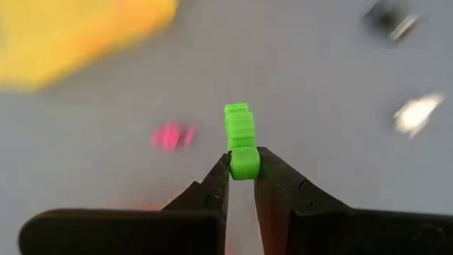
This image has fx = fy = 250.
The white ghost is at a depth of 19.5 cm.
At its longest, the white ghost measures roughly 4.2 cm.
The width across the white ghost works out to 2.1 cm.
